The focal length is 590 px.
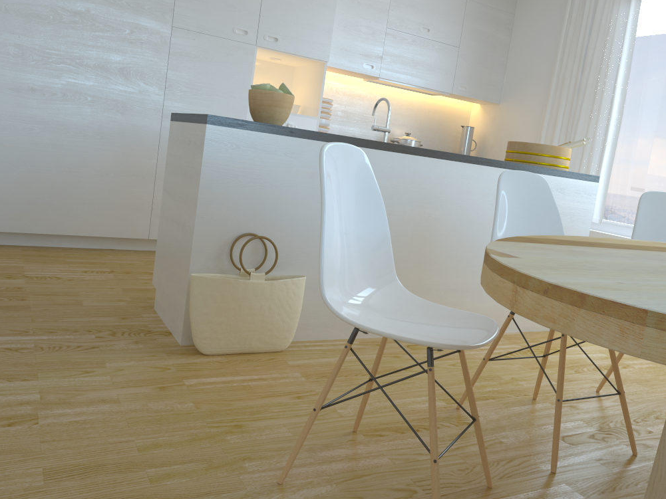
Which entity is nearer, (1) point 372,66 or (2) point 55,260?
(2) point 55,260

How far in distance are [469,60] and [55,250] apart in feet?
12.5

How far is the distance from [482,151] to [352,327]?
3.51 metres

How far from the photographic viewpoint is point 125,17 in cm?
370

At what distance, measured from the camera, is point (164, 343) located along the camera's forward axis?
2.44 m

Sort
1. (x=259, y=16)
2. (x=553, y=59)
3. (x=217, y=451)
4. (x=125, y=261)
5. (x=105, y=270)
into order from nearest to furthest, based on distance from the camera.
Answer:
(x=217, y=451) < (x=105, y=270) < (x=125, y=261) < (x=259, y=16) < (x=553, y=59)

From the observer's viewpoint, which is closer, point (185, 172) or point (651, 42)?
point (185, 172)

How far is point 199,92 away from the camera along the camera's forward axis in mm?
4023

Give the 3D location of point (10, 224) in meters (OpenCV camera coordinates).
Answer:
(-2.00, -0.15, 3.65)

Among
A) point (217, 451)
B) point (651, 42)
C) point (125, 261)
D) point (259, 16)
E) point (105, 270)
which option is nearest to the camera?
point (217, 451)

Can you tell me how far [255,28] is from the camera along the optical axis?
411cm

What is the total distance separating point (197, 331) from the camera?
2.34 metres

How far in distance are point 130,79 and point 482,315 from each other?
3.05 m

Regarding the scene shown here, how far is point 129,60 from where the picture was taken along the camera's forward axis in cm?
376

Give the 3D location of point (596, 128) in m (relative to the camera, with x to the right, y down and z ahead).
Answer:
(2.06, -0.95, 4.55)

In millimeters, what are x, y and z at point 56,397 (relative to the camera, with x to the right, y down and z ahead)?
(-858, 459, 1861)

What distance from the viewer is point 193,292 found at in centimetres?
232

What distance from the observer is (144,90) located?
12.6ft

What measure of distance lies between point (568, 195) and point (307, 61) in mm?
2237

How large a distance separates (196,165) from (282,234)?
0.47 m

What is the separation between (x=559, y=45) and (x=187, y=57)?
3.11 m

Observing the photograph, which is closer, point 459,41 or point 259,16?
point 259,16

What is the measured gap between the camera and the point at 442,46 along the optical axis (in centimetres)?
515
